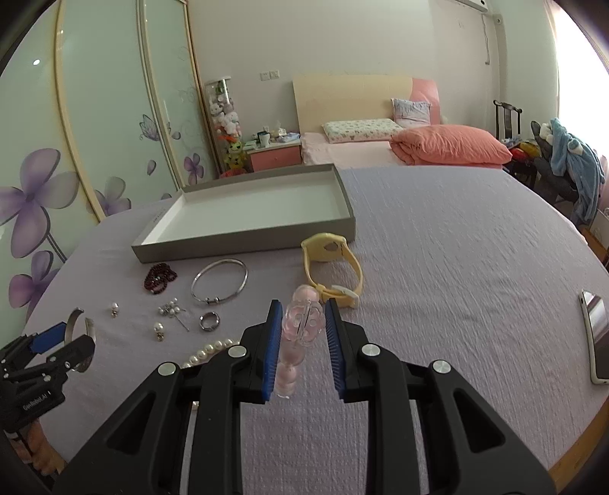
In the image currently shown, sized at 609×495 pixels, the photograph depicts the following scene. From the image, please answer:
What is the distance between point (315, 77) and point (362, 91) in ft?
1.50

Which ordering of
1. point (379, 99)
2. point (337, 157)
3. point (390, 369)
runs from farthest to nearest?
point (379, 99), point (337, 157), point (390, 369)

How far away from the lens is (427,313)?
0.19 meters

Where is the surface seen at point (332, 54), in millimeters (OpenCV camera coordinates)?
(268, -1792, 1626)

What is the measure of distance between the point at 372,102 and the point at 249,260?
2.22m

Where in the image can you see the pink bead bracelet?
(301, 324)

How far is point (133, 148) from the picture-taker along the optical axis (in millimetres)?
969

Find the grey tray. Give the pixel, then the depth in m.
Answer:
(244,244), 0.283 m

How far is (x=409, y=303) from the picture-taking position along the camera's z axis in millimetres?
201

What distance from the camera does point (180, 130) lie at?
1462 millimetres

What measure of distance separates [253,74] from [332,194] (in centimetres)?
208.7

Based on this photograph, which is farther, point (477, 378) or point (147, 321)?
point (147, 321)

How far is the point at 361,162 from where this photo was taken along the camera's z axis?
1343mm

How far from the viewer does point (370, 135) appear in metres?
1.66

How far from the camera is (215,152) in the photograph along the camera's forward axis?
6.956 feet

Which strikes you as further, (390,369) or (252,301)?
(252,301)

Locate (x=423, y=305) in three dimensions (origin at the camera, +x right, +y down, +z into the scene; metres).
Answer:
(0.112, 0.055, 0.196)

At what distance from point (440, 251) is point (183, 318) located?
0.995 ft

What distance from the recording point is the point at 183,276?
27.2cm
